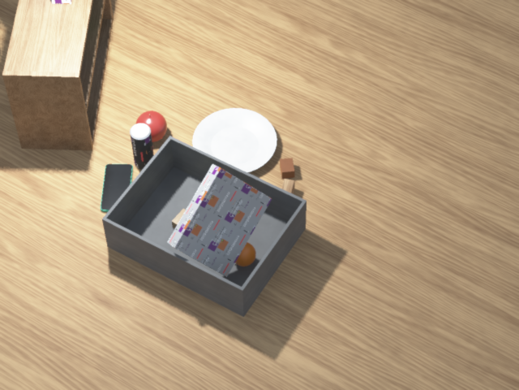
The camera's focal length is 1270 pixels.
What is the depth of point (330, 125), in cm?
339.7
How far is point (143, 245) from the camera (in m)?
3.06
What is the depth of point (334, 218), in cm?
321.7
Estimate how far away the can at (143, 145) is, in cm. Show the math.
True span ~ 4.9 cm
Opposite edges: (132, 147), (152, 144)
Apparent span = sqrt((152 - 132)**2 + (147 - 144)**2) = 20 px
Depth = focal length * true span / apparent span = 1270 * 4.9 / 20 = 311.1 cm
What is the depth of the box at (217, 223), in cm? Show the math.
True span ~ 21.8 cm
Opposite edges: (196, 260), (242, 181)
Apparent span = sqrt((242 - 196)**2 + (260 - 181)**2) = 91 px
Depth = focal length * true span / apparent span = 1270 * 21.8 / 91 = 304.2 cm
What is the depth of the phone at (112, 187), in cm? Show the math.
True span ~ 5.9 cm
Opposite edges: (103, 186), (126, 189)
Apparent span = sqrt((126 - 103)**2 + (189 - 186)**2) = 23 px
Depth = focal length * true span / apparent span = 1270 * 5.9 / 23 = 325.8 cm
